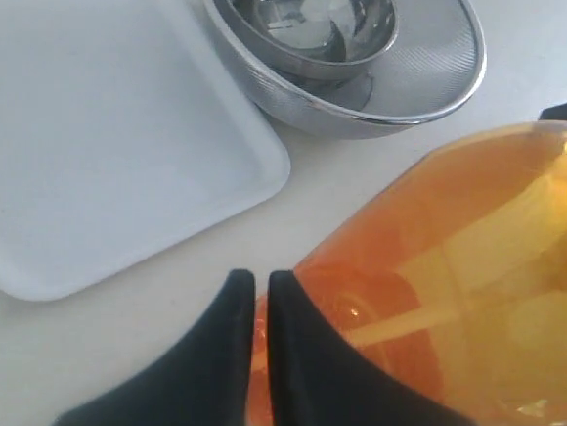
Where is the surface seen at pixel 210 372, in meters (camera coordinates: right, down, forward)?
(-0.011, 0.023, 0.070)

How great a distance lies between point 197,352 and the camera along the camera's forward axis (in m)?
0.077

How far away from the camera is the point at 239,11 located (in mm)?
330

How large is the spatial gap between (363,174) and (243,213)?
10.4cm

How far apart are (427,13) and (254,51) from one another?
0.535ft

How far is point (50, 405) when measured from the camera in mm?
240

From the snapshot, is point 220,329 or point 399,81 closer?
point 220,329

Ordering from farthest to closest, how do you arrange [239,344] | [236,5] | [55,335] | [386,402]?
[236,5] → [55,335] → [239,344] → [386,402]

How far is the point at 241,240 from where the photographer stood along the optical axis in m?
0.313

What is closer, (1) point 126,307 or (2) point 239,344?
(2) point 239,344

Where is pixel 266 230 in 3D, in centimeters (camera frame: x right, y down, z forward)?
(-1.1, 1.2, 32.2)

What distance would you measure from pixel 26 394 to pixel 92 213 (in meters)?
0.103

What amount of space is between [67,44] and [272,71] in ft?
0.548

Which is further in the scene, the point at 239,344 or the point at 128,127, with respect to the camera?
the point at 128,127

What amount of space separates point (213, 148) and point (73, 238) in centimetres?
11.1

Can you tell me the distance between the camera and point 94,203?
0.965 feet

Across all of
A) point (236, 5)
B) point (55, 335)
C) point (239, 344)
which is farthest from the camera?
point (236, 5)

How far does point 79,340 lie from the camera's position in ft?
0.845

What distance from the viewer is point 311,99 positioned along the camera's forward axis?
27.9 cm

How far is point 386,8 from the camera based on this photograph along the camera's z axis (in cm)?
34.2

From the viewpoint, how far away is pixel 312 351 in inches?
3.01

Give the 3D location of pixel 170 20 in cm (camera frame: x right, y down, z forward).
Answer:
(-9.1, -15.5, 38.2)

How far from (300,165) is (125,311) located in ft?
0.523
